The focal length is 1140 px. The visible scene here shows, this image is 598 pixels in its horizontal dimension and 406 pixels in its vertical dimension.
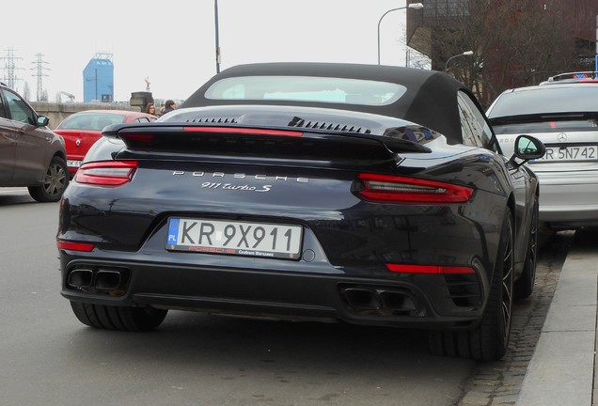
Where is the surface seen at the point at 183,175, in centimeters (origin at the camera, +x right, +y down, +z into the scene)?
(-49, -12, 482)

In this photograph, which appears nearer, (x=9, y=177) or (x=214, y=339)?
(x=214, y=339)

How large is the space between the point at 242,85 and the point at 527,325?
2.12m

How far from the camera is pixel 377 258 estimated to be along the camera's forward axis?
4609mm

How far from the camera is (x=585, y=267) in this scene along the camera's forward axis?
8.41 metres

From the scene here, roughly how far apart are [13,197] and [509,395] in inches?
582

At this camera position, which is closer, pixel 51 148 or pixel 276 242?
pixel 276 242

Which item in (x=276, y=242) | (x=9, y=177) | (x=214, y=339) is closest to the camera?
(x=276, y=242)

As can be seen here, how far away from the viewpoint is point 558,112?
9.29 meters

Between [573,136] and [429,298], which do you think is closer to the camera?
[429,298]

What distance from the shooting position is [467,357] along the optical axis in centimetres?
528

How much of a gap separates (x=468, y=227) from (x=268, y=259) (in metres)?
0.86

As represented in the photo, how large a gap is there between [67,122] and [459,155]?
62.0ft

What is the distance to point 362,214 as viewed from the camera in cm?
460

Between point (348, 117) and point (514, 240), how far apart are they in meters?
1.37

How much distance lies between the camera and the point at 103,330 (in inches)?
233

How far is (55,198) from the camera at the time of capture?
1725cm

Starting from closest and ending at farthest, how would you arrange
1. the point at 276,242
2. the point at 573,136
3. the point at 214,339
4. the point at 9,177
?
the point at 276,242 → the point at 214,339 → the point at 573,136 → the point at 9,177

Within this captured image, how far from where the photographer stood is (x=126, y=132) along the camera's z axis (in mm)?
4848

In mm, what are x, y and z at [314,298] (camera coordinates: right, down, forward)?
(63, 388, 4625)

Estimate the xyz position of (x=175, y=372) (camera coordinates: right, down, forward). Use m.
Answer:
(-0.55, 0.75, 5.04)

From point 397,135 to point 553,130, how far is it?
4.67 m

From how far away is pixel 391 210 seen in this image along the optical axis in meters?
4.60
